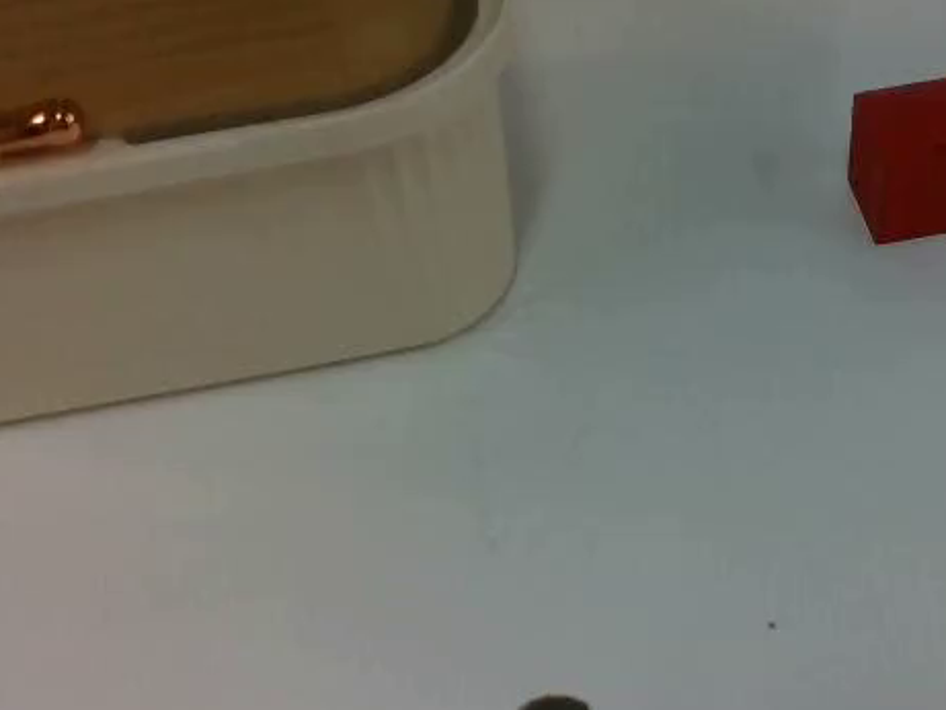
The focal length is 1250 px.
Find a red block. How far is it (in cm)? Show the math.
Location: (924, 163)
Edge pixels: (908, 85), (934, 234)
Span in pixels = sqrt((934 - 908)^2 + (234 - 85)^2) = 151 px
Physical span: about 6.7 cm
Depth = focal length * physical span / span in pixels = 1250 * 6.7 / 151 = 55.5 cm
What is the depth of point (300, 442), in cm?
51.7
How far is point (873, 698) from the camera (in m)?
0.421
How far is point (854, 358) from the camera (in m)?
0.527
